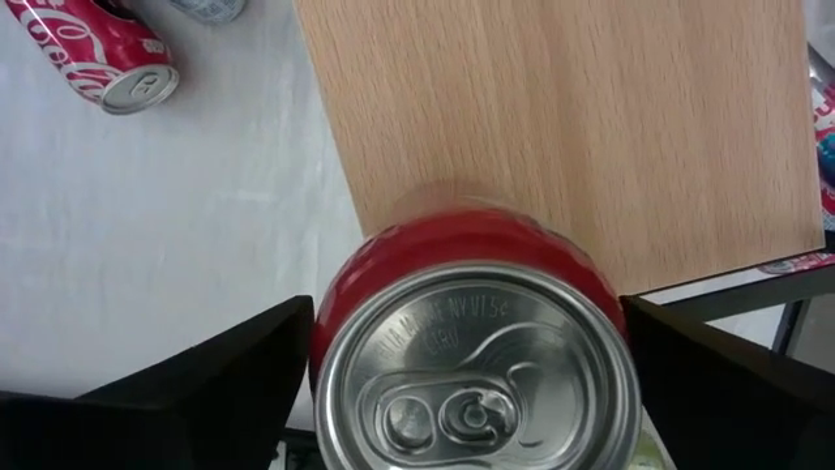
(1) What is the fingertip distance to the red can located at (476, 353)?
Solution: around 35 millimetres
